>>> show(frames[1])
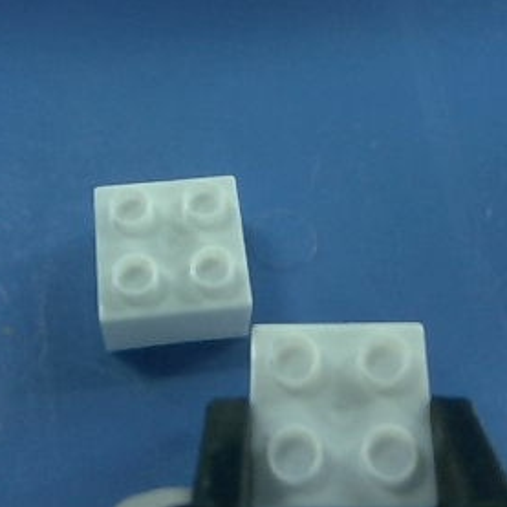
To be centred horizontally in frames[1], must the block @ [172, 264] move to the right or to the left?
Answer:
right
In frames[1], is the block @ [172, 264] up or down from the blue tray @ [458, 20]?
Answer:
down
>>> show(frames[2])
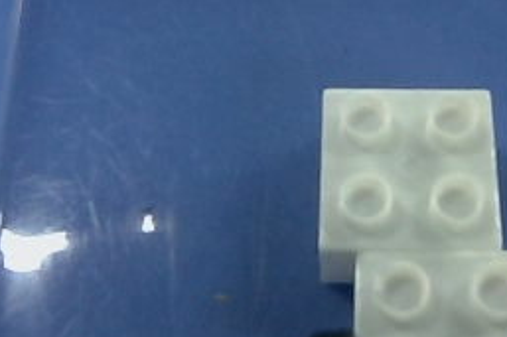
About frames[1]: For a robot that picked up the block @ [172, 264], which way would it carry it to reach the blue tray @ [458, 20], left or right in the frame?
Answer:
right
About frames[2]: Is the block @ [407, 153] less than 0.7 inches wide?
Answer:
no
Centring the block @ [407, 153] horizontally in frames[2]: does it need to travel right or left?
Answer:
left
